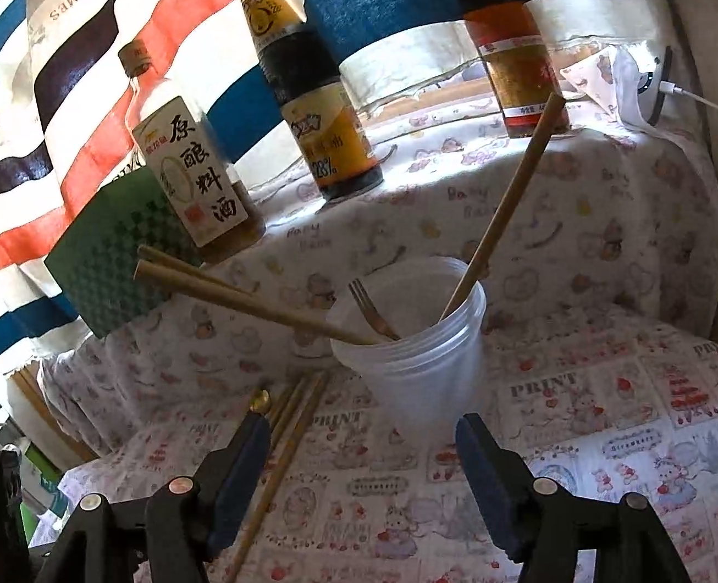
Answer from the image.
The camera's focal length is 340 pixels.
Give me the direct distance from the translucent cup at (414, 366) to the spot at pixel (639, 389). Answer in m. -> Approx. 0.172 meters.
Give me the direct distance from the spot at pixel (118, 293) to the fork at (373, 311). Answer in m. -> Approx. 0.274 meters.
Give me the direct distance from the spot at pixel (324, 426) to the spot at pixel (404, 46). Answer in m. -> Approx. 0.306 meters.
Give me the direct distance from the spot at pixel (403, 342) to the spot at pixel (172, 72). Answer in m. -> Approx. 0.335 meters.
